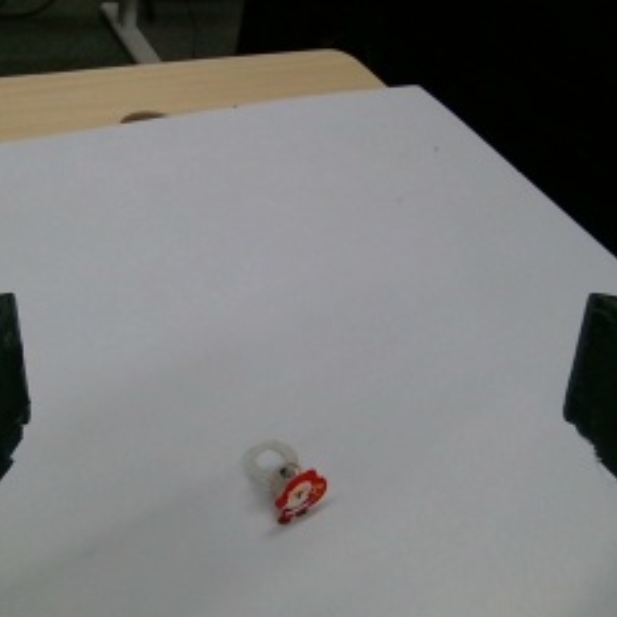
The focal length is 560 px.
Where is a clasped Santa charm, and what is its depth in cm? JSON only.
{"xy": [299, 487], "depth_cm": 21.8}
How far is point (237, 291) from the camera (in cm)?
29.5
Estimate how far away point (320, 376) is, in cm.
27.5
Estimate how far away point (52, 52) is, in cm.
156.1
